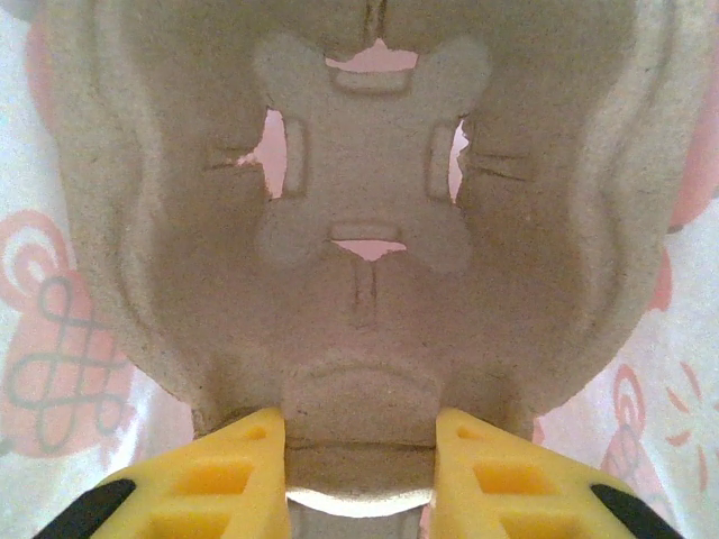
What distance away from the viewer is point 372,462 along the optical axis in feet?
0.279

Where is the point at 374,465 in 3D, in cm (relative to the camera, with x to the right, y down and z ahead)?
(0.4, 3.8, 8.5)

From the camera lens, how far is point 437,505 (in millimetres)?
71

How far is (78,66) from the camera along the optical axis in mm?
70

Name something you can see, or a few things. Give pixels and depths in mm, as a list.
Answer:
- grey-brown moulded pulp cup carrier (371, 225): 106 mm

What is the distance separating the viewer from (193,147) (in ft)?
0.286

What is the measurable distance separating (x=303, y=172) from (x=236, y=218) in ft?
0.064

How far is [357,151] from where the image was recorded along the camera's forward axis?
0.105 metres

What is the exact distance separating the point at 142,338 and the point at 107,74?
0.047m

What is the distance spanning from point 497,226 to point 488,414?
0.040 m

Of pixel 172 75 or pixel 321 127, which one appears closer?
pixel 172 75

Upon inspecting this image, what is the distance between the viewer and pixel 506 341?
0.091 metres

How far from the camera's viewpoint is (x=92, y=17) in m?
0.069

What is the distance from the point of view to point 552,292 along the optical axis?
8.7 centimetres

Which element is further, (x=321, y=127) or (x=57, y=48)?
(x=321, y=127)

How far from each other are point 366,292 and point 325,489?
0.039m

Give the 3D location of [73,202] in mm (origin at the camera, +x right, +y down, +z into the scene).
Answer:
(-48, -12, 76)
